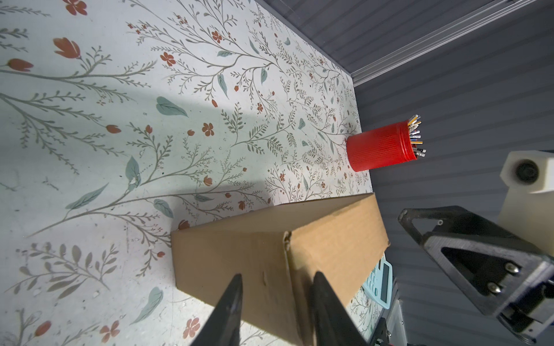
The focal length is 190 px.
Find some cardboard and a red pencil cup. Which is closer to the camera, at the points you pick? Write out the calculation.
Cardboard: pixel (278, 243), depth ≈ 9.5 cm
Red pencil cup: pixel (378, 148), depth ≈ 50.9 cm
Compare the depths: 9.5 < 50.9
Closer to the camera: cardboard
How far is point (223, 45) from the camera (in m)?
0.28
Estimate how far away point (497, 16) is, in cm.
51.9
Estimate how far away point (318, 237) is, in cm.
10.9
